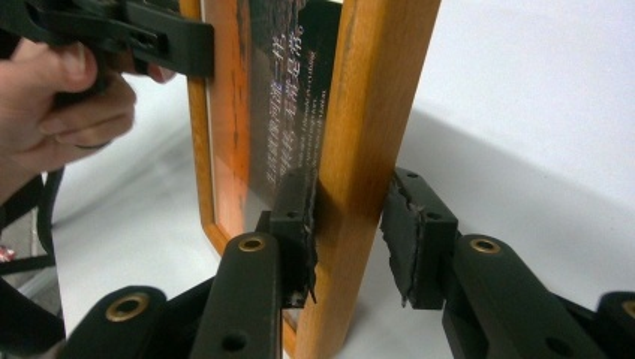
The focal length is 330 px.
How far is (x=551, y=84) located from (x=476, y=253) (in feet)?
0.665

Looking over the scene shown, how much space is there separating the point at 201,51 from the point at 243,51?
2.7 centimetres

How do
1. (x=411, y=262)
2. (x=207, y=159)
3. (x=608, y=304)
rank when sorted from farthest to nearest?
1. (x=207, y=159)
2. (x=411, y=262)
3. (x=608, y=304)

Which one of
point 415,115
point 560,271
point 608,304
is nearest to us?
point 608,304

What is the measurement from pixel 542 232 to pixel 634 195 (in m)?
0.046

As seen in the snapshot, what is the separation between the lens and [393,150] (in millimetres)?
87

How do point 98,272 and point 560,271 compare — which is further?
point 98,272

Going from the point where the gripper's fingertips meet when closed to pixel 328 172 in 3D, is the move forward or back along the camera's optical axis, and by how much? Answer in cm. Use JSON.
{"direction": "back", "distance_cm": 2.6}

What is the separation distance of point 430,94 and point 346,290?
18.1cm

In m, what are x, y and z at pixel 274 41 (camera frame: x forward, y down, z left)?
(0.096, -0.041, 0.012)

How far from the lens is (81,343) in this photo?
4.9 cm

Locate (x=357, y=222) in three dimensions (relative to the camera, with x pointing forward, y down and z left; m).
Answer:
(0.092, 0.012, -0.011)

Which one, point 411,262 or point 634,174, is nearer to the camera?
point 411,262

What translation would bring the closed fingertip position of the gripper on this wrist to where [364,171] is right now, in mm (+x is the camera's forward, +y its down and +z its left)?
(-28, -9, -3)

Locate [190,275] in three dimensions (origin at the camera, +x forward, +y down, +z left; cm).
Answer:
(21.9, 6.6, 8.5)

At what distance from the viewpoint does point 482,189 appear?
0.186 m

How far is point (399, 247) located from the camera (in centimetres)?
8.5

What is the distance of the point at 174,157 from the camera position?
0.305 metres

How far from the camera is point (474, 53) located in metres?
0.251

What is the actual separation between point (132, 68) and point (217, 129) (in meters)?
0.078

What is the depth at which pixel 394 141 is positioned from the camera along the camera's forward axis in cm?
8.6

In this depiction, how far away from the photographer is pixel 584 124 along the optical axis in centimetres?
18.7

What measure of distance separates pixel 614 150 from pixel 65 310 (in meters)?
0.369

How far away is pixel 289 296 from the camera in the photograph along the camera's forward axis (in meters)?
0.078

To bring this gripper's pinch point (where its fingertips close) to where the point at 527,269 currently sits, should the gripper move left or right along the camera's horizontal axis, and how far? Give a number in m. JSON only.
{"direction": "right", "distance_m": 0.031}

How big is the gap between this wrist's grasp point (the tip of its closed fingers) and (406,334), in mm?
88

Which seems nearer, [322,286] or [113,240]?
[322,286]
